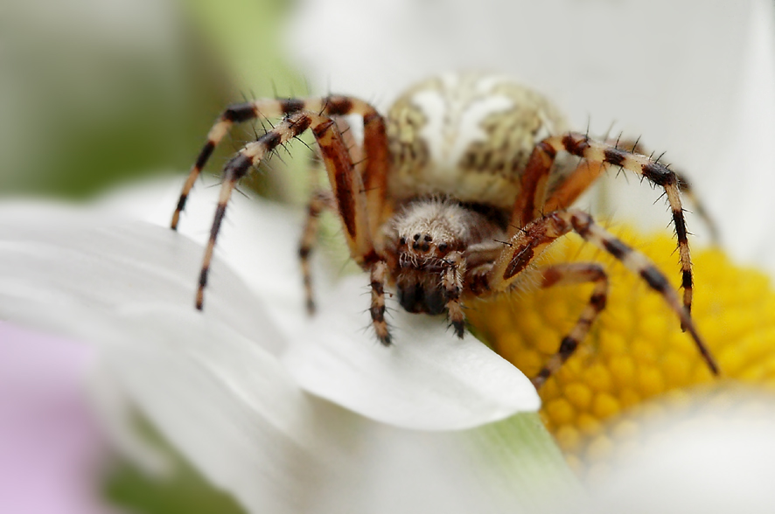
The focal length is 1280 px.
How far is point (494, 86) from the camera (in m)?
0.047
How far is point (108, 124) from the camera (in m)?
0.052
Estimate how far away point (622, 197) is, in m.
0.049
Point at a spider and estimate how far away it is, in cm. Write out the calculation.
Position in the image: (456, 196)
Endpoints: (202, 148), (687, 244)
Span in pixels = sqrt((687 - 202)^2 + (244 - 148)^2) = 494 px
Real span: about 1.7 cm
Distance from the camera = focal length * real span / span in pixels = 1280 * 1.7 / 494 = 4.4 cm
